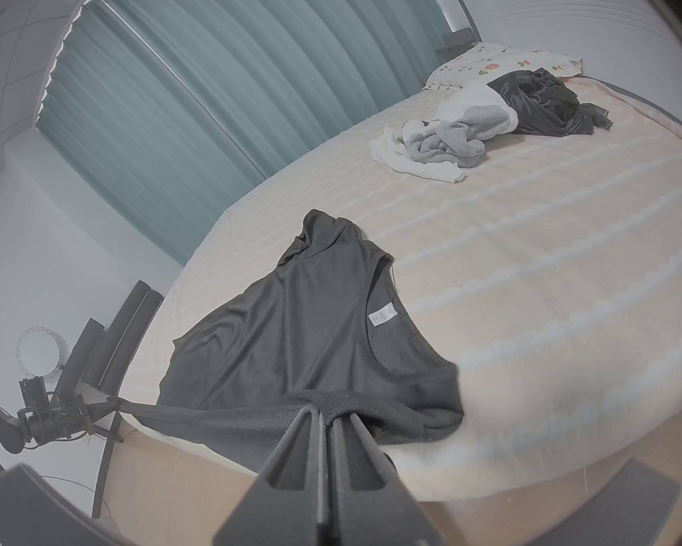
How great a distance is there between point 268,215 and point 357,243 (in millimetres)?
545

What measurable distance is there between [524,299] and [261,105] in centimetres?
178.0

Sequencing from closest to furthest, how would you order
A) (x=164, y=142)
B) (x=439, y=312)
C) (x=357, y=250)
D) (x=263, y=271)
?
1. (x=439, y=312)
2. (x=357, y=250)
3. (x=263, y=271)
4. (x=164, y=142)

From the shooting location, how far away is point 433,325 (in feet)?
0.727

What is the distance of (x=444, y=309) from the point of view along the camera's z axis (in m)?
0.227

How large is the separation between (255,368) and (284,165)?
167.4cm

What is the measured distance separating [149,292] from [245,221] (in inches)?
73.71

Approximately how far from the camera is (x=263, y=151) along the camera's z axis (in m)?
1.523

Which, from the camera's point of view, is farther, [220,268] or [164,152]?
[164,152]

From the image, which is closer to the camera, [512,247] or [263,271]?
[512,247]

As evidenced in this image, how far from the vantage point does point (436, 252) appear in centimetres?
28.2

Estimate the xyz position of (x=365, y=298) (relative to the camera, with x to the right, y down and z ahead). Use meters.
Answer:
(0.033, 0.033, 0.288)

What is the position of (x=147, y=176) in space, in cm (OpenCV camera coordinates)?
(-176.2, -94.4, 151.0)

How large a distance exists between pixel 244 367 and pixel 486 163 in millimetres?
551

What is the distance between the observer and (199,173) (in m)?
1.604

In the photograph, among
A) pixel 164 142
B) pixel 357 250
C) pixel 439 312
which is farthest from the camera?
pixel 164 142

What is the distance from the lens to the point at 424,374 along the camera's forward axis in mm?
189

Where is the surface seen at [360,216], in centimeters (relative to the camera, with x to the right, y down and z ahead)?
(3.9, -11.1, 43.4)

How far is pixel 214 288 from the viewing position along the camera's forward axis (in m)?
0.608

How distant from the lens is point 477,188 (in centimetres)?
31.9

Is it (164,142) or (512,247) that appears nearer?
(512,247)

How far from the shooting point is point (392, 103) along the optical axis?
4.316 ft

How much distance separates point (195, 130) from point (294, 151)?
2.694 ft
